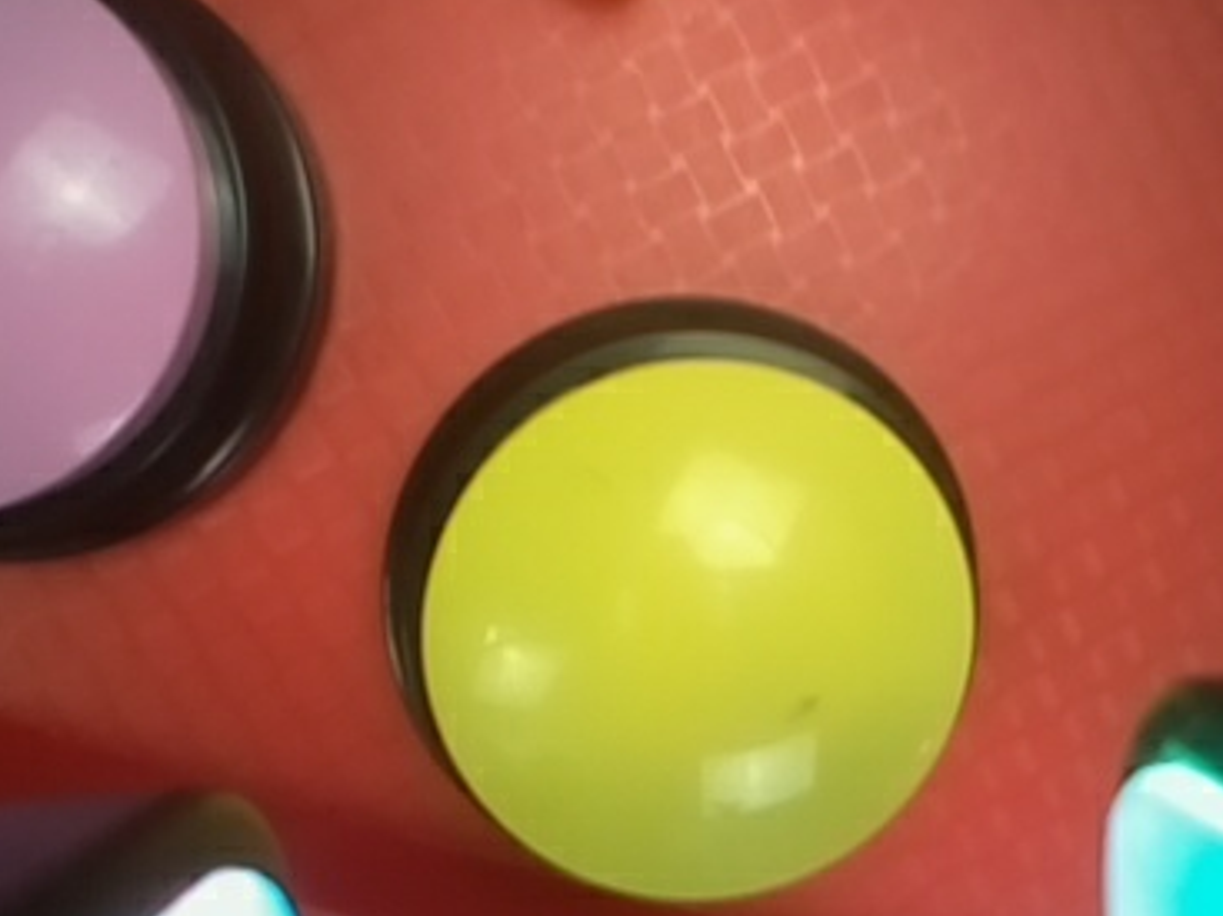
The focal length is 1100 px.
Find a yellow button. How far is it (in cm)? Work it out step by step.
Position in the image: (698, 621)
Opposite edges: (611, 888), (783, 370)
Size in the image = sqrt((783 - 611)^2 + (888 - 370)^2) = 546 px
Real size: about 6.9 cm
Distance = focal length * real size / size in the image = 1100 * 6.9 / 546 = 13.9 cm
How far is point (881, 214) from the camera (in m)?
0.168
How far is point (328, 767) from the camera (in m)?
0.163
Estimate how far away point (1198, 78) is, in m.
0.173
